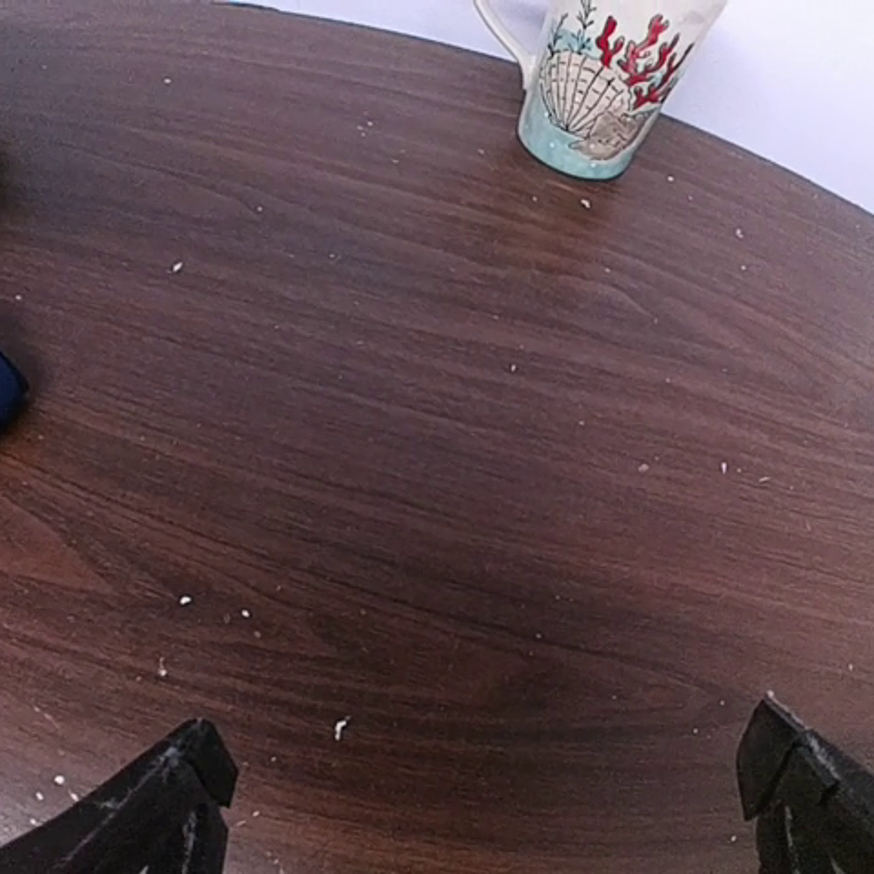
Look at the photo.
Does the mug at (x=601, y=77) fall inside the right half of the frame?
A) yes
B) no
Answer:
A)
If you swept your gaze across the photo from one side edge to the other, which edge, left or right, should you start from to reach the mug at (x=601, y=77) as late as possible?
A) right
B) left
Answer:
B)
